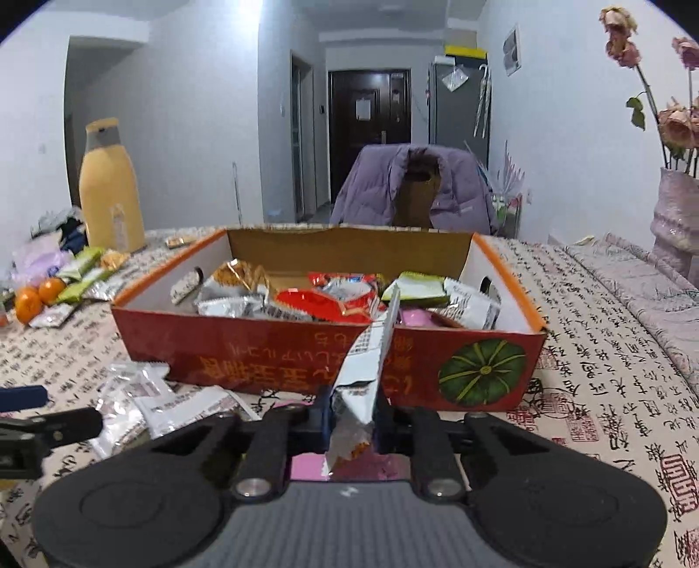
The point at <505, 198> lies at roughly 173 cm from the camera.
Looking through the camera, the point at <560, 289> is about 40 cm away.
From the viewpoint of this photo, the point at <171, 81> is 211 cm away.
